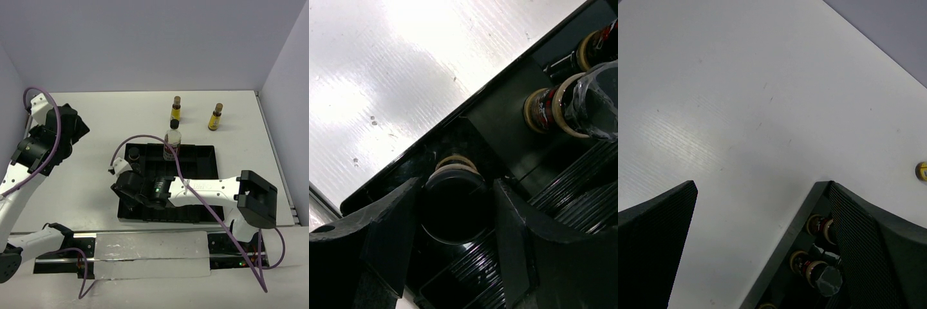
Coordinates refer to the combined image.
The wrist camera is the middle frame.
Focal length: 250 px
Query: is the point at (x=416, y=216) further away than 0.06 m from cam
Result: yes
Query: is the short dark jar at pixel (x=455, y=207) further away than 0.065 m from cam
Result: yes
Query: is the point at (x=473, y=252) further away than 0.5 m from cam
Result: no
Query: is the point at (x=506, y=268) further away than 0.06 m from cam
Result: yes
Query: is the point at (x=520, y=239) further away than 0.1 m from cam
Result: no
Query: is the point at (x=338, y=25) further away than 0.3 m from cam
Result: no
